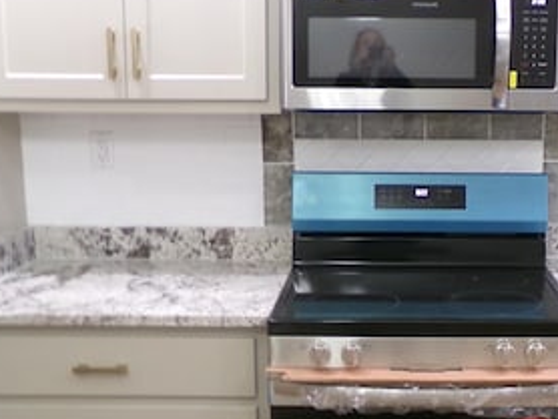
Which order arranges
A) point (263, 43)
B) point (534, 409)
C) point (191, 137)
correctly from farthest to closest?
point (191, 137) → point (263, 43) → point (534, 409)

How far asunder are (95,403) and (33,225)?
727mm

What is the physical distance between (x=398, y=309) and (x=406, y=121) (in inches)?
26.6

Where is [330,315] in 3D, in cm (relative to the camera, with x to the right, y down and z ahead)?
(12, 24, 179)

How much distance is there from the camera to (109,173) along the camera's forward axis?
96.6 inches

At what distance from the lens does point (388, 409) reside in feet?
5.72

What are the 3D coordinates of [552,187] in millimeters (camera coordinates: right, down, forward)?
(821, -67, 2250)

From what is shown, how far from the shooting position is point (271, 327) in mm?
1781

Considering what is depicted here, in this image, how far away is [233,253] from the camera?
7.92 ft

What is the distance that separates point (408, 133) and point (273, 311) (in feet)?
2.41

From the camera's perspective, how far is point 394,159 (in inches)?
89.6

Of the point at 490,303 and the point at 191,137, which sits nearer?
the point at 490,303

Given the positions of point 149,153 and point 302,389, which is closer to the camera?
point 302,389

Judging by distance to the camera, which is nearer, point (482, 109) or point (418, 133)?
point (482, 109)

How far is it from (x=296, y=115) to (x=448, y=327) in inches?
34.4

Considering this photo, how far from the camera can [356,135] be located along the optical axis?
90.1 inches

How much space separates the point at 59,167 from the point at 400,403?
130cm

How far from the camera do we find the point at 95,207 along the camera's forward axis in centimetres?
247

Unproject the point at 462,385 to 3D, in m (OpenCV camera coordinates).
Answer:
(0.41, 0.40, 1.71)

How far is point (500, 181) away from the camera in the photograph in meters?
2.18

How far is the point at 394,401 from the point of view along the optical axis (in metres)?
1.73

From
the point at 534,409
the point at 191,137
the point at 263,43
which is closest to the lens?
the point at 534,409

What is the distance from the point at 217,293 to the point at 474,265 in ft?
2.38
